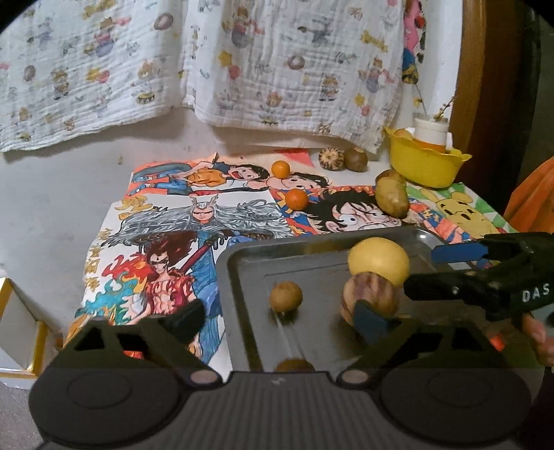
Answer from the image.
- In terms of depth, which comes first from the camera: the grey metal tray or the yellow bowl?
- The grey metal tray
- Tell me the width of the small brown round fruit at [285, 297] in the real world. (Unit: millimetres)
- Approx. 28 millimeters
